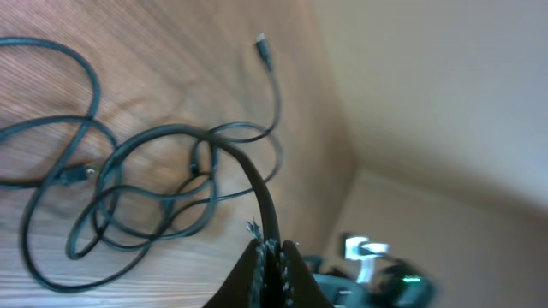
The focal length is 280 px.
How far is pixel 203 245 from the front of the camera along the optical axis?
17.34 inches

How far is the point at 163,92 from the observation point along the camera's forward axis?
0.305 m

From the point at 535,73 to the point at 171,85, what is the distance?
21.53 inches

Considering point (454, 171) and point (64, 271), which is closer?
point (64, 271)

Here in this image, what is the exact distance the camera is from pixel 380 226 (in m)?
1.045

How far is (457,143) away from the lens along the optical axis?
2.272 feet

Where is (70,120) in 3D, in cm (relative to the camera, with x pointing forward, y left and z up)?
(23.8, 17.6, 3.0)

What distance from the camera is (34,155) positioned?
0.224 meters

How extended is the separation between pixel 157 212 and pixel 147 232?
0.027m

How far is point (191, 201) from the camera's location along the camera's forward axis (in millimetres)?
390

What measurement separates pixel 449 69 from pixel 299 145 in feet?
1.048

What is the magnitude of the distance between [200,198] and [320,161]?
42.7 centimetres

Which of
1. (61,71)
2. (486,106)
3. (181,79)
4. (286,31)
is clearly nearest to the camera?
(61,71)

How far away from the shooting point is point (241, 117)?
1.403 ft

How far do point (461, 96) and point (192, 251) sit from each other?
579 millimetres

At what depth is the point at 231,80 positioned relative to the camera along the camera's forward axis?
387mm

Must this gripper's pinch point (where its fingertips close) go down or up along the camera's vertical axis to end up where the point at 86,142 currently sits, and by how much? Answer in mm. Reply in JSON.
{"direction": "up", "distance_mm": 45}

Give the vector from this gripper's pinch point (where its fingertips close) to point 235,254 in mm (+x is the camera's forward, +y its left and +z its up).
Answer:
(436, 75, -157)

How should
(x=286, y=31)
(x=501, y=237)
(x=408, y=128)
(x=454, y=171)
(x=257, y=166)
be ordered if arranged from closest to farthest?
(x=286, y=31), (x=257, y=166), (x=408, y=128), (x=454, y=171), (x=501, y=237)

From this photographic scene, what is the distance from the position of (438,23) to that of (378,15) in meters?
0.094

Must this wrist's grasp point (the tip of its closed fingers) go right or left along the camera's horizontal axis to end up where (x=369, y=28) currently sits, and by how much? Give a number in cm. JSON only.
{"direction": "right", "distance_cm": 17.1}

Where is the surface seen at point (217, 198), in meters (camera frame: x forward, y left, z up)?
(0.436, 0.089, -0.068)

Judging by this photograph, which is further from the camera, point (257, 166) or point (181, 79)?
point (257, 166)

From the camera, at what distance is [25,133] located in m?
0.215

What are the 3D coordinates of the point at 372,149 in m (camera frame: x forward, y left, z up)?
(0.928, -0.329, 0.019)

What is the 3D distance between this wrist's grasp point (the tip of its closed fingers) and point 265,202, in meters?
0.022

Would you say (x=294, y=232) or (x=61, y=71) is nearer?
(x=61, y=71)
